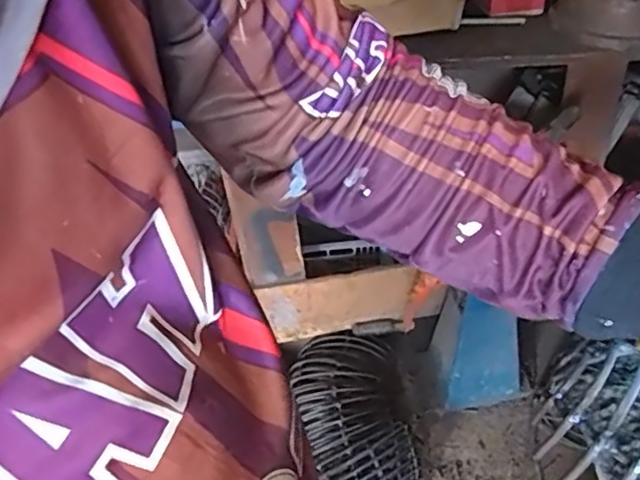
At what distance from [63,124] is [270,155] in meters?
0.14

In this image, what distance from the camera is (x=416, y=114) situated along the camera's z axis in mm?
296

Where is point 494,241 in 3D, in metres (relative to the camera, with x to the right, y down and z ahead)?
(0.085, 0.001, 0.288)

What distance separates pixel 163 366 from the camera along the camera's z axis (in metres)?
0.25

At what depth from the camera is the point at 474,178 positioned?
0.29 metres

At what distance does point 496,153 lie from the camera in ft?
0.94

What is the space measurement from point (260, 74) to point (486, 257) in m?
0.14

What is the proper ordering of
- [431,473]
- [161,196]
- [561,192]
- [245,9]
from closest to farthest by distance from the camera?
1. [161,196]
2. [245,9]
3. [561,192]
4. [431,473]

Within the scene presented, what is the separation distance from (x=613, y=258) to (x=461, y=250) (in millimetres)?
74

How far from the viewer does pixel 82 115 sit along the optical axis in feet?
0.61

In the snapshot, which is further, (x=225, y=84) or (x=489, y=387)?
(x=489, y=387)

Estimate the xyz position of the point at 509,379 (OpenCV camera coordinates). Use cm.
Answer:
(42.2, 30.8, 132.3)

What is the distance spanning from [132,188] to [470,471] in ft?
4.05

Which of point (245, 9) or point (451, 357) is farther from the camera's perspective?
point (451, 357)

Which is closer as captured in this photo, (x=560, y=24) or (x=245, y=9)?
(x=245, y=9)

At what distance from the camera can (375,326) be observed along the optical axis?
4.692 feet

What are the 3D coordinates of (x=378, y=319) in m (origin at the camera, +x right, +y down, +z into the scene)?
(0.142, 0.184, 1.417)

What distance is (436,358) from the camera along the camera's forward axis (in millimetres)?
1393

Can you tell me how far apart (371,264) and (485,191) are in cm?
116.2

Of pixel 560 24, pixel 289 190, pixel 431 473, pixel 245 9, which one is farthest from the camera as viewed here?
pixel 431 473

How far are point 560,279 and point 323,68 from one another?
145 millimetres

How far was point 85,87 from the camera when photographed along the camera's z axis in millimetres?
187

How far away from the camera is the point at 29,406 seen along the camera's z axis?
213mm
